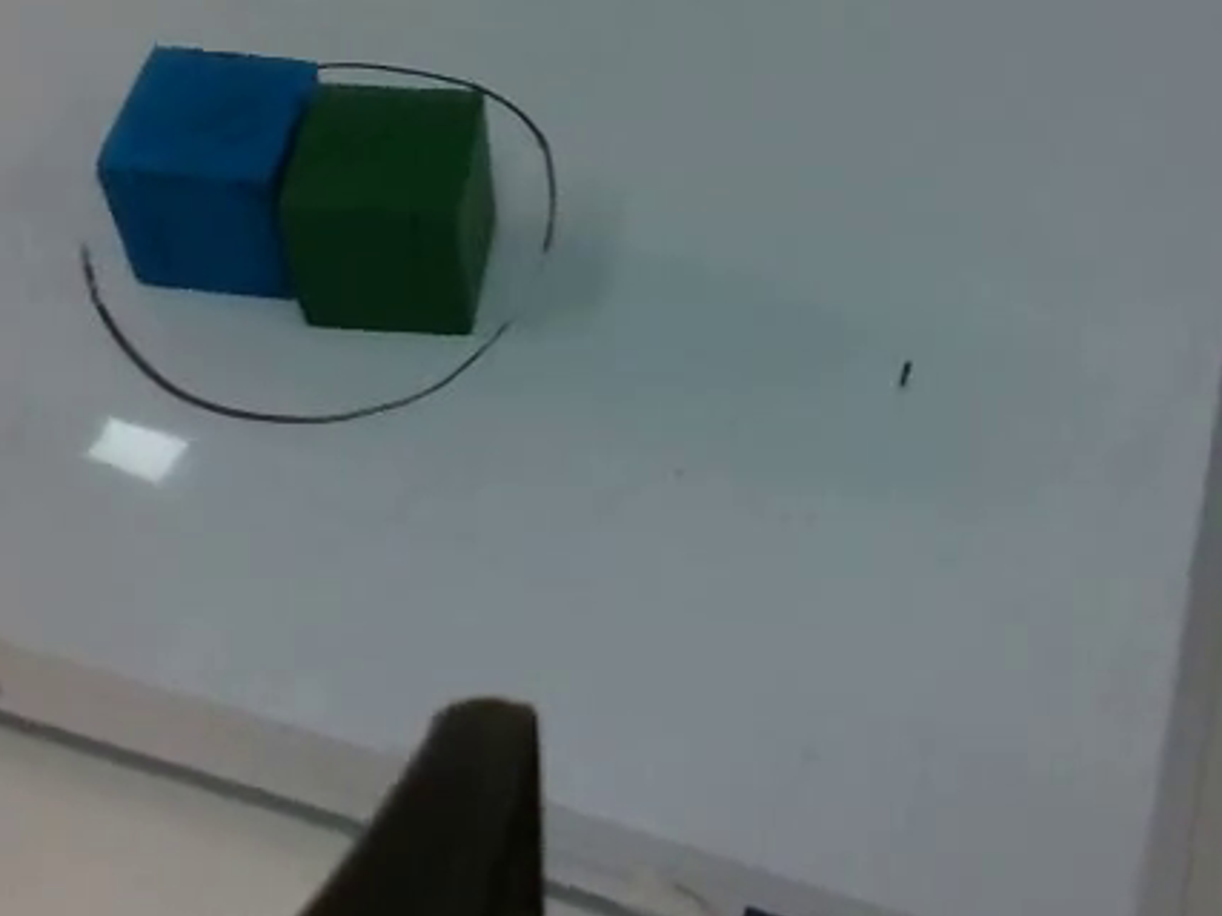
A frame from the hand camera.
**Question:** With a gradient filter shading the upper part of the frame, which of the green cube @ column 390, row 181 or the hand-drawn black circle receives heavier shading?
1) the green cube
2) the hand-drawn black circle
**Answer:** 1)

**Question:** A guess about which side of the green cube @ column 390, row 181 the blue cube @ column 198, row 144 is on turned out correct. Which side was guessed, left or right?
1) left
2) right
**Answer:** 1)

**Question:** Would the hand-drawn black circle have to shift right in the image to move horizontally toward the green cube @ column 390, row 181?
1) no
2) yes
**Answer:** 2)

**Question:** If this photo were flipped vertically, which side would the blue cube @ column 198, row 144 be on, left or right?
1) right
2) left
**Answer:** 2)

**Question:** If the hand-drawn black circle slid sideways at a constant speed, which way, right or left, would get it out of the photo later?
1) right
2) left
**Answer:** 1)

